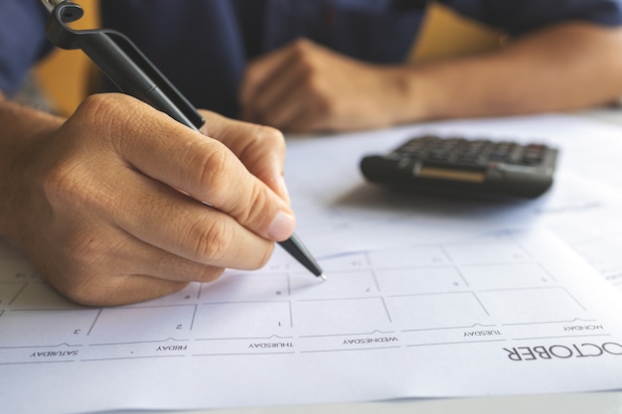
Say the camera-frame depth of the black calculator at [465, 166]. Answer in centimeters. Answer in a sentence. The range from the camera to the black calculator at [465, 166] is 41.5 cm.
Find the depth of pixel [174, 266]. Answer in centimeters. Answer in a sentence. In camera coordinates, pixel [174, 266] has a depth of 32.5 cm.
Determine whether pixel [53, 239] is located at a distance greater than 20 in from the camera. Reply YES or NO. NO.
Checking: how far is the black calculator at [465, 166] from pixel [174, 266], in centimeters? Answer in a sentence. The 3D distance between the black calculator at [465, 166] and pixel [174, 266] comes to 17.2 cm.
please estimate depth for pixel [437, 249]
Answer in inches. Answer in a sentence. Relative to the camera, pixel [437, 249] sits at a depth of 14.4 in.
